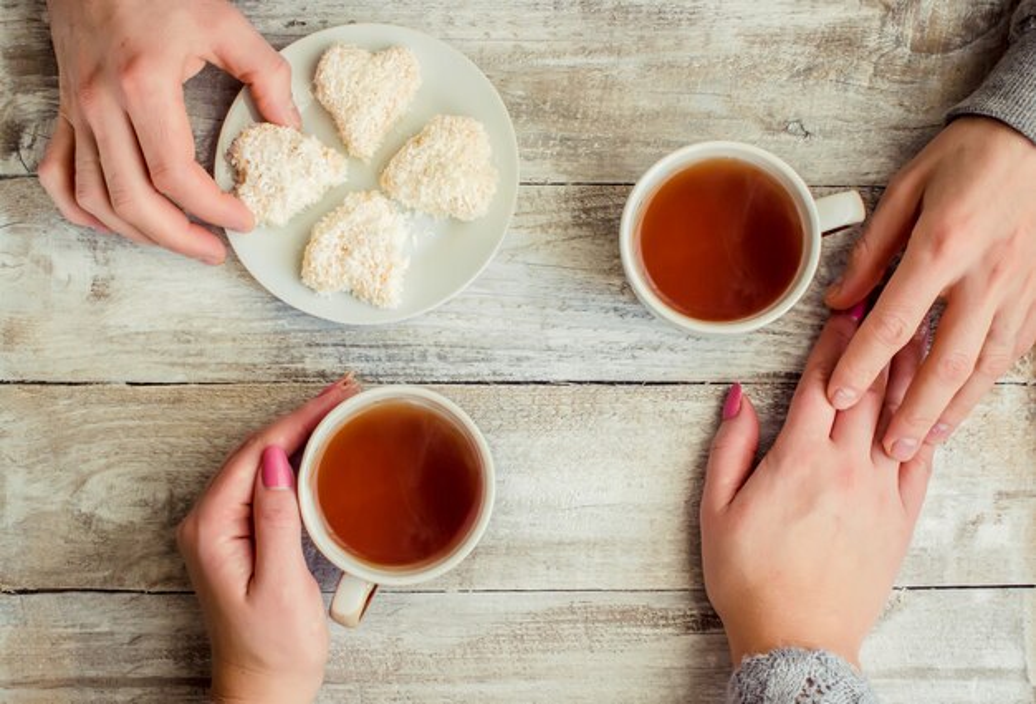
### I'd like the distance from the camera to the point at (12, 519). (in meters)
0.705 meters

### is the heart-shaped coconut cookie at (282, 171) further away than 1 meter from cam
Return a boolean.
False

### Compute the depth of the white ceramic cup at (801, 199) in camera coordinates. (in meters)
0.665 meters

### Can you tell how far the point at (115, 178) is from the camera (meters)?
0.655 meters

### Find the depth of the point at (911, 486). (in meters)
0.695 meters

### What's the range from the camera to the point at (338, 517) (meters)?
0.668 meters

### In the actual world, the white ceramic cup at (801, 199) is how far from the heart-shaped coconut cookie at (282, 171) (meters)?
0.227 meters

